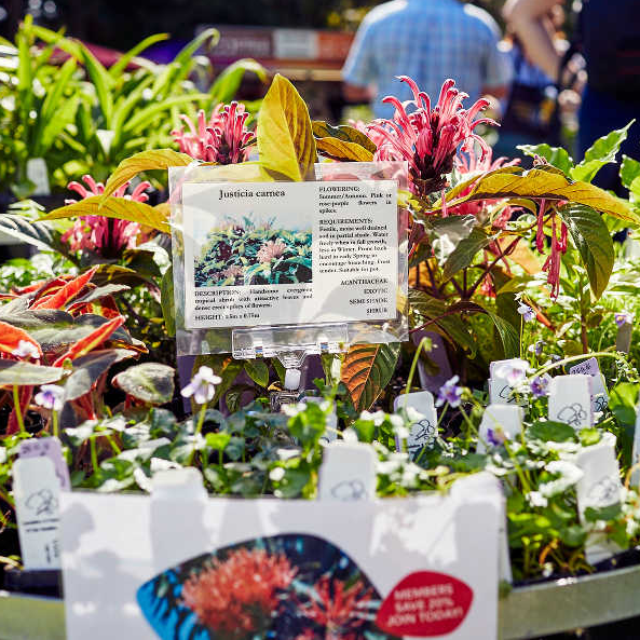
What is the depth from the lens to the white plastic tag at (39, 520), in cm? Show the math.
Opposite edges: (36, 457), (36, 570)
Actual size parallel to the image plane ≈ 9.7 cm
Size in the image = 570 - 457 = 113 px
Focal length ≈ 890 px
Depth = focal length * actual size / size in the image = 890 * 9.7 / 113 = 76.4 cm
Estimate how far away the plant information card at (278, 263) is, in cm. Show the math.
Opposite edges: (182, 256), (402, 252)
Actual size parallel to the image plane ≈ 24.5 cm
Size in the image = sqrt((402 - 182)^2 + (256 - 252)^2) = 220 px
Depth = focal length * actual size / size in the image = 890 * 24.5 / 220 = 99.1 cm
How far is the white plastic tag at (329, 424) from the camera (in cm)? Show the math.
Opposite edges: (318, 397), (333, 441)
Actual size parallel to the image plane ≈ 4.7 cm
Size in the image = sqrt((333 - 318)^2 + (441 - 397)^2) = 46 px
Depth = focal length * actual size / size in the image = 890 * 4.7 / 46 = 90.9 cm
